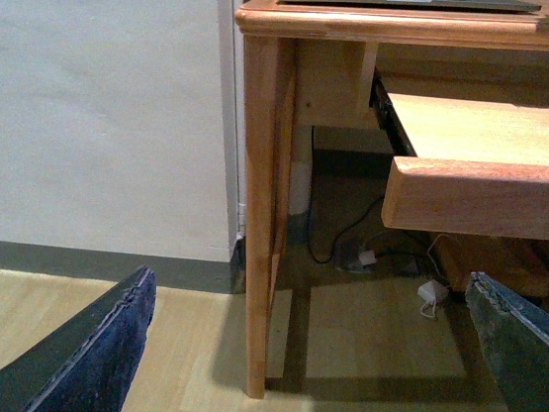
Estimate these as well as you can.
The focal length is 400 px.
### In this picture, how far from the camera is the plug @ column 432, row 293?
106.3 centimeters

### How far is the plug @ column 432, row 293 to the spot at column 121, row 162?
85.6 centimeters

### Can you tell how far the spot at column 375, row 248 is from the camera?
124.8 centimeters

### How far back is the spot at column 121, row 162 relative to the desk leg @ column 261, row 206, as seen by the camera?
31.1 centimeters

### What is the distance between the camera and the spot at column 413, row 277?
114.0 centimeters

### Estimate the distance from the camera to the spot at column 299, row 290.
108.2 centimeters

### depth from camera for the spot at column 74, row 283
106.7 centimeters

